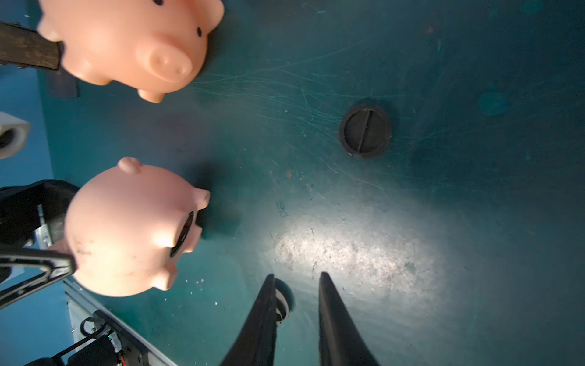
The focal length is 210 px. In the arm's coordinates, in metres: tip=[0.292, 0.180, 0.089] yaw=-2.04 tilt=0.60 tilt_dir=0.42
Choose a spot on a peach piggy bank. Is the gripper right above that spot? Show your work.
Peach piggy bank: pixel (131, 227)
Going straight down, the gripper lands at: (341, 228)
Gap right in the picture ≈ -0.152 m
Gap up in the picture ≈ -0.001 m
Picture right, in the arm's axes = (cos(yaw), sin(yaw)) = (cos(-2.04), sin(-2.04)) = (-0.452, -0.892)
Picture up, in the arm's axes = (-sin(yaw), cos(yaw)) = (0.892, -0.452)
Move = gap right × picture right + gap up × picture up = -0.152 × (-0.452, -0.892) + (-0.001) × (0.892, -0.452) = (0.068, 0.136) m
New position = tip + move = (0.292, 0.180) + (0.068, 0.136) = (0.360, 0.316) m
Distance to move = √(0.068² + 0.136²) = 0.152 m
Lined up (within 0.02 m)? 0.152 ≥ 0.02, so no
